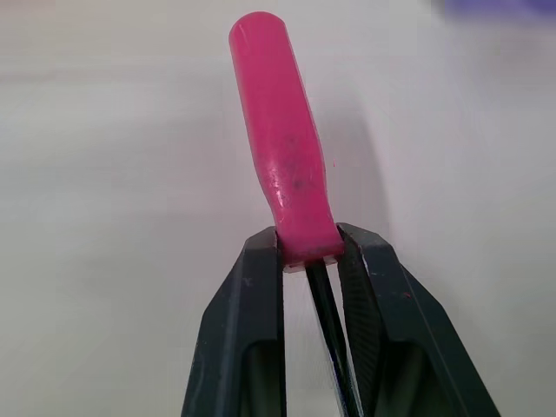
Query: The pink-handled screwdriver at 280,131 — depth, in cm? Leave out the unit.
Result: 9.6
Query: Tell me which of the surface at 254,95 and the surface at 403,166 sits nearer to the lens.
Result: surface at 254,95
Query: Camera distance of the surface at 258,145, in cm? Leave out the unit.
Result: 9.7
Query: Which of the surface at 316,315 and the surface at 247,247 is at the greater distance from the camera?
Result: surface at 316,315
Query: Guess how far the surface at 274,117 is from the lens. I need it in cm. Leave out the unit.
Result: 9.7
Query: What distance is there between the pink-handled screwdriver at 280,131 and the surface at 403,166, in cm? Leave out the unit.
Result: 7.7
